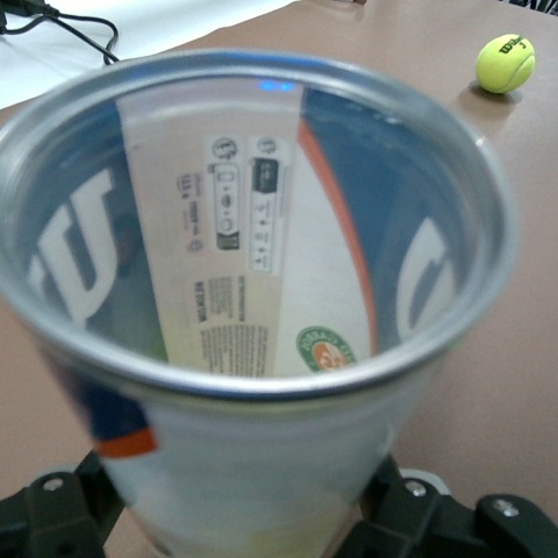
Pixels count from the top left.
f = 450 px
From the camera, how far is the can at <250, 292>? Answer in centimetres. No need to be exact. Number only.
16
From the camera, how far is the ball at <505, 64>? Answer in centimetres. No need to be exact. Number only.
56
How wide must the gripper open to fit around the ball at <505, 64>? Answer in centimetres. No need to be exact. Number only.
7
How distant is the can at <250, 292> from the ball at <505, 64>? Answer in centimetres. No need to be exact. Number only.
57
